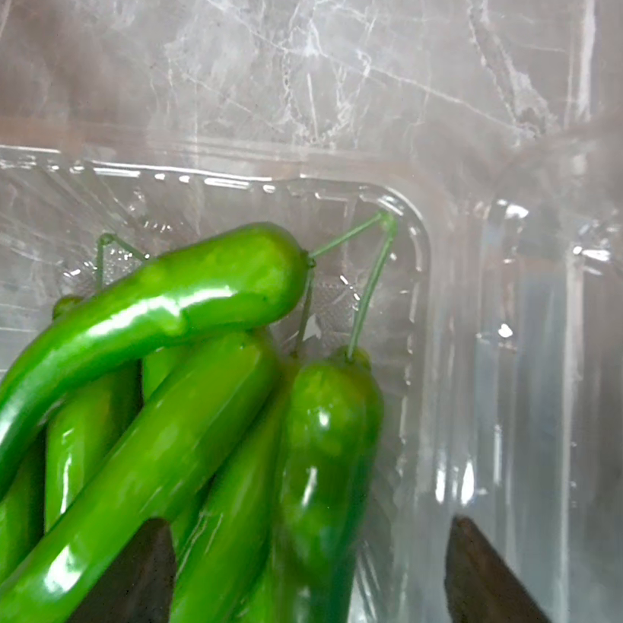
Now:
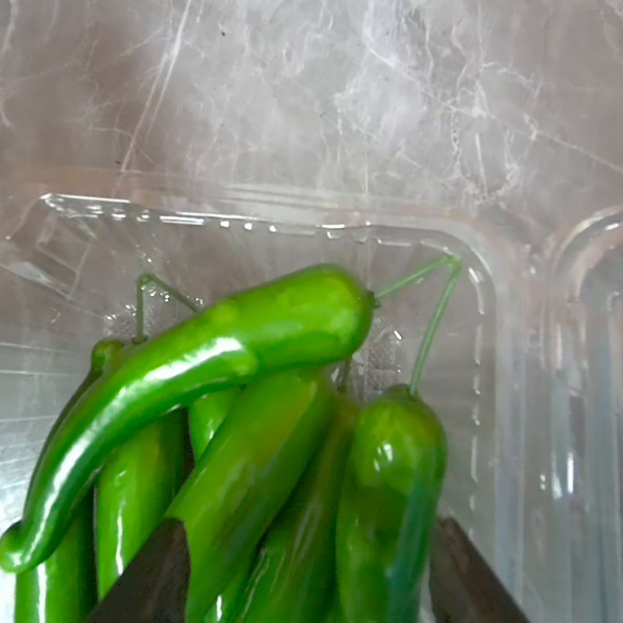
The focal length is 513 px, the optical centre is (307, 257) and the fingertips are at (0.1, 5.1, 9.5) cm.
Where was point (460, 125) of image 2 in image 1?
[292, 66]
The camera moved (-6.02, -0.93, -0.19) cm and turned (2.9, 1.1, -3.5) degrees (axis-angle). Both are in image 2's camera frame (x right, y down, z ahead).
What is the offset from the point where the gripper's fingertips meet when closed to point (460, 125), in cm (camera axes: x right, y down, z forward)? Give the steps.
In image 1: (292, 66)
Lens distortion: small
Corrected for the turn = (292, 66) rotated by (-2.9, -1.1, 3.5) degrees = (293, 94)
Parallax in x = 293 − 460 = -167 px
Pixels from centre = 293 − 307 = -14 px
Depth = (focal length × move right − pixels from centre × move ahead) / parallax = (513 × (-6.02) − (-14) × (-0.19)) / (-167) = (-3088.26 − 2.66) / (-167) = -3090.92 / (-167) = 18.5 cm
Right of the camera ≈ 5.5 cm
Down from the camera ≈ -4.4 cm
Offset = (right, down, depth) − fingertips = (5.5, -4.4, 18.5) − (0.1, 5.1, 9.5) = (5.4, -9.5, 9.0) cm
Is that point where the fingertips would close? no
